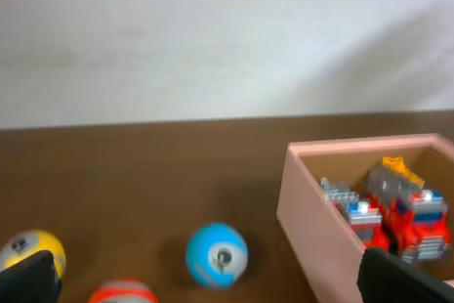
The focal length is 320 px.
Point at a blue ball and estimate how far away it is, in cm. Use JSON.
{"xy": [216, 255], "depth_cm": 28.0}
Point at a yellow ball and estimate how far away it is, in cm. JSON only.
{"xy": [31, 241], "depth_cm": 28.1}
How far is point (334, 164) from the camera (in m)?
0.364
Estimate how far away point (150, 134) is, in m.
0.581
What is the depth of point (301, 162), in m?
0.357
